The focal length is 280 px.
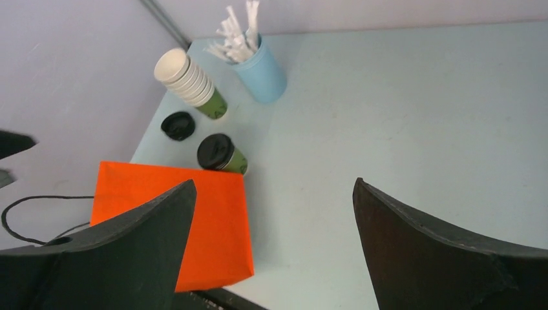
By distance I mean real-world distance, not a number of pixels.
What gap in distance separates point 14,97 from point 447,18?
1.02m

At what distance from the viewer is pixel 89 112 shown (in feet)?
2.62

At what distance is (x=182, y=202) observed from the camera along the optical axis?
127mm

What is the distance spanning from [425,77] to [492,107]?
0.468 ft

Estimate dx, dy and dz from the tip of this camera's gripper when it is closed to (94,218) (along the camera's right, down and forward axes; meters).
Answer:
(-0.276, 0.080, 0.271)

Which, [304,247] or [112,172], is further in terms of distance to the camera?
[304,247]

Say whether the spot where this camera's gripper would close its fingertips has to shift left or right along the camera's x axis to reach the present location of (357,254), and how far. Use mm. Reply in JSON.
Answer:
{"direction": "right", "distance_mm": 153}

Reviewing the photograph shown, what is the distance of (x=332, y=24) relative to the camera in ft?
2.46

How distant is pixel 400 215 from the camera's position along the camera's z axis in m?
0.10

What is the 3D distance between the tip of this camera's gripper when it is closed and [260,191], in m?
0.51

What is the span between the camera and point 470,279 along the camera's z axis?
0.06 m

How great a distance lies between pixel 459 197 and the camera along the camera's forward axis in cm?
49.1

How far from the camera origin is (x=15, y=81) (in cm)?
64.6

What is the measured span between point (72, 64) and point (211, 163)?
512mm

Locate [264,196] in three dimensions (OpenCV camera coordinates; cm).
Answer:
(-2.7, 9.5, 64.0)

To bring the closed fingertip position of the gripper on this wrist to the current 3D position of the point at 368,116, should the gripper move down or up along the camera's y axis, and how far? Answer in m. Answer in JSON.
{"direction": "up", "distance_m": 0.103}

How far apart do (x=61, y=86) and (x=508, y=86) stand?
1.04 meters

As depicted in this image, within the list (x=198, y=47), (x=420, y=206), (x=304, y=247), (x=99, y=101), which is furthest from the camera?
(x=198, y=47)

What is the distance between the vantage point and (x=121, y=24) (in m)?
0.84

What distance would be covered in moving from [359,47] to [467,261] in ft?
2.42

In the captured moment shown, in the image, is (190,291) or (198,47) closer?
(190,291)

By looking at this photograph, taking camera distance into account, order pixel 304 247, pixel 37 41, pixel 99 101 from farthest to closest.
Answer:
pixel 99 101, pixel 37 41, pixel 304 247

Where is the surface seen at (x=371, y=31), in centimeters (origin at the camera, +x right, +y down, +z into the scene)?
(24.7, -31.9, 71.7)

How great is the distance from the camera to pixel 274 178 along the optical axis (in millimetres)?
650

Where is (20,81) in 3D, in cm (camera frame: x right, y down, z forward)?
(-60.8, -17.6, 65.5)

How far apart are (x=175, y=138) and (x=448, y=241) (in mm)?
798

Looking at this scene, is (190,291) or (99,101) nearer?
(190,291)
